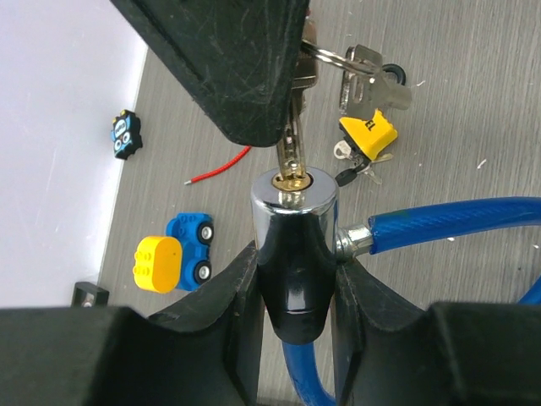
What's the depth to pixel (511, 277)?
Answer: Approx. 26 cm.
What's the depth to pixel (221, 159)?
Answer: Approx. 48 cm.
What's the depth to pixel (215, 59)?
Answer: Approx. 7 cm.
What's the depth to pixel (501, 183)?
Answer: Approx. 28 cm.
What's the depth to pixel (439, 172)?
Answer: Approx. 31 cm.
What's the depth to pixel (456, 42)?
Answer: Approx. 31 cm.
